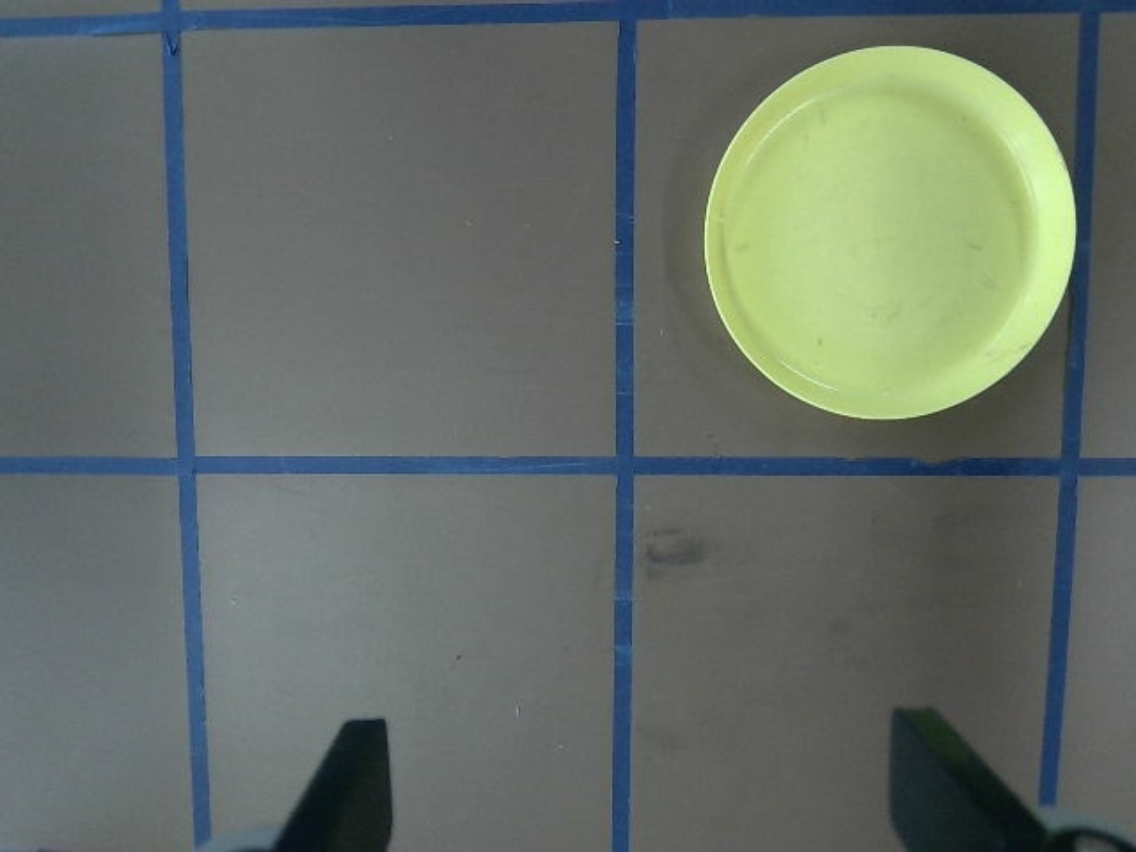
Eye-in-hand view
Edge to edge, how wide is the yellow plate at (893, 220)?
~18.5 cm

